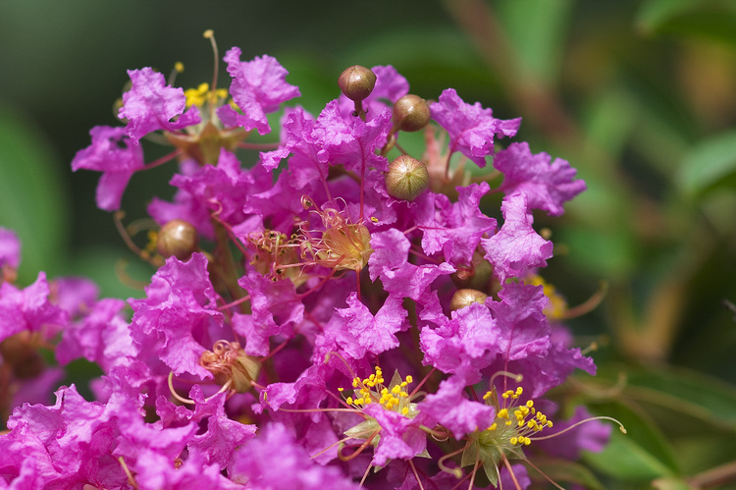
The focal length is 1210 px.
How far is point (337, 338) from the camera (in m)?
0.199
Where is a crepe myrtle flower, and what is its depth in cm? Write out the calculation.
Position in the image: (184, 119)
Edge pixels: (74, 170), (286, 72)
Apparent size = sqrt((286 - 74)^2 + (170 - 72)^2) = 234 px
True size ≈ 4.2 cm
Depth = focal length * true size / apparent size = 1210 * 4.2 / 234 = 21.7 cm
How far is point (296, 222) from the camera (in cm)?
20.9
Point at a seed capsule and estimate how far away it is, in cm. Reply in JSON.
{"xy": [406, 178], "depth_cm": 19.9}
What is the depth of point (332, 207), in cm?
20.7
